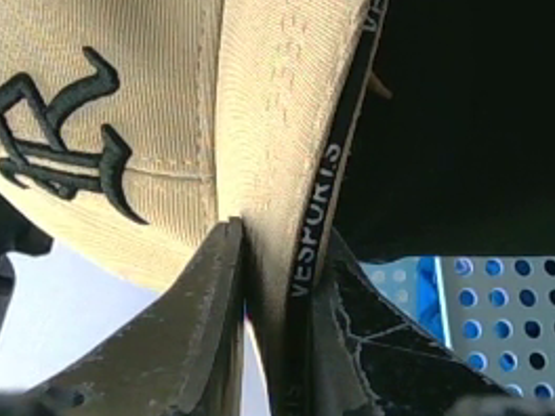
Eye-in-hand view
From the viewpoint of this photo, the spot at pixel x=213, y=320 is 9.8 cm away.
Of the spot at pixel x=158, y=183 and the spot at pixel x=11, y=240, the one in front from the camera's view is the spot at pixel x=158, y=183.
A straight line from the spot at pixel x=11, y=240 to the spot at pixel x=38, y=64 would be 28.6 cm long.
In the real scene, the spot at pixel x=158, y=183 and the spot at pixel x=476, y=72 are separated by 7.5 cm, point to point.
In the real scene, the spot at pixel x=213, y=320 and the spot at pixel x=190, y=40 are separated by 8.3 cm, point to point.
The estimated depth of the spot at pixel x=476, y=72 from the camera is 18.3 cm.
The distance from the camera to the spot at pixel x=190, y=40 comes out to 16.6 cm.
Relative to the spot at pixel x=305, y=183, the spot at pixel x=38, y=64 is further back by 5.4 cm.
